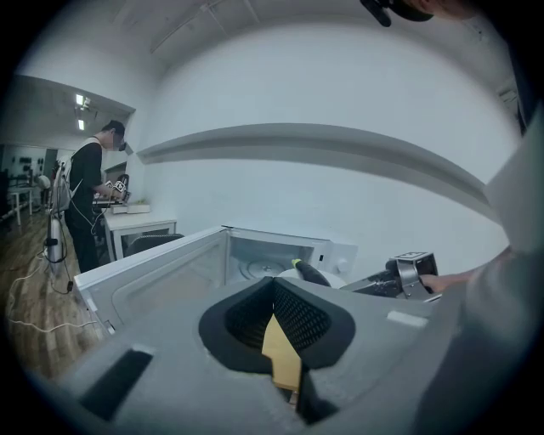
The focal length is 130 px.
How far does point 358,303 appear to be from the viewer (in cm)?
5.8

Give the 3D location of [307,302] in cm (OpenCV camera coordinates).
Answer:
(2.0, 5.1, 6.7)

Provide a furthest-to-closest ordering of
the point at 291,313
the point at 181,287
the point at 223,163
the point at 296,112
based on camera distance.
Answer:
the point at 223,163 → the point at 296,112 → the point at 181,287 → the point at 291,313

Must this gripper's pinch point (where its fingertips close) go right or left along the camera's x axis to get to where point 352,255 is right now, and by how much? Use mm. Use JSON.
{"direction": "right", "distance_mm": 254}

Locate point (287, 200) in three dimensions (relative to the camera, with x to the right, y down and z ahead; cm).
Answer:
(8.8, -9.7, 75.4)

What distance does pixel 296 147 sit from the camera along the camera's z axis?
715 millimetres

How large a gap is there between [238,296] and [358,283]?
21.9 centimetres

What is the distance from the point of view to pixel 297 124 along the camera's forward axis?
557 millimetres

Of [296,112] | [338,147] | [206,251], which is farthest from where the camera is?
[338,147]

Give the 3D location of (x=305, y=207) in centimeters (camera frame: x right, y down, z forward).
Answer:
(18.9, -5.0, 72.5)

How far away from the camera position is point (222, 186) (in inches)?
35.08

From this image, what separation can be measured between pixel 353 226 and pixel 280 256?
0.44 meters

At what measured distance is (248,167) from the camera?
817 millimetres

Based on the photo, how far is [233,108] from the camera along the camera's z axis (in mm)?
647

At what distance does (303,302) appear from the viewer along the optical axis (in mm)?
69

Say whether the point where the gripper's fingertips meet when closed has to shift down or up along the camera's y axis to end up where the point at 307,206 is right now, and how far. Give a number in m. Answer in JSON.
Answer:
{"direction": "up", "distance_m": 0.108}

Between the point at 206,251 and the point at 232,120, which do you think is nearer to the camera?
the point at 206,251

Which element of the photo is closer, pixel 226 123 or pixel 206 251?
pixel 206 251

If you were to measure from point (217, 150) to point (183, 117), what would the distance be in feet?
1.59

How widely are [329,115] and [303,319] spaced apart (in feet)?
2.44

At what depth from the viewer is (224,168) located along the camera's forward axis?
2.875 feet

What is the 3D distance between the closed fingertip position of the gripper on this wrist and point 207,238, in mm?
244

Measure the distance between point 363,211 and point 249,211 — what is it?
69.0cm

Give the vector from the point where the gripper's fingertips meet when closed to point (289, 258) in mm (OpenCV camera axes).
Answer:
(83, 180, 570)

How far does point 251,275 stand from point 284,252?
0.823ft

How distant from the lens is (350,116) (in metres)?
0.46

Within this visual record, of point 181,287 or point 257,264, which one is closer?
point 181,287
